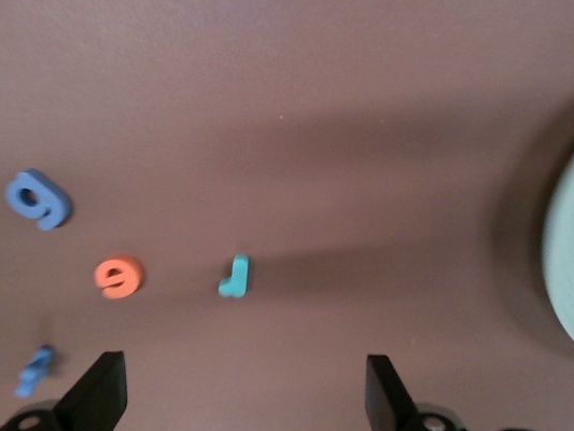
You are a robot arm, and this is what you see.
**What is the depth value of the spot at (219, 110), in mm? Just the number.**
226

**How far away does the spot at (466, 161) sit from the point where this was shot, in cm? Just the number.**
24.0

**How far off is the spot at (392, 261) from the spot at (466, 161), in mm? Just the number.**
73

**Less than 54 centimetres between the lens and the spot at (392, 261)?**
Yes

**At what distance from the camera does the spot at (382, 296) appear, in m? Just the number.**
0.268

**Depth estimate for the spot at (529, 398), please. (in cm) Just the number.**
29.8

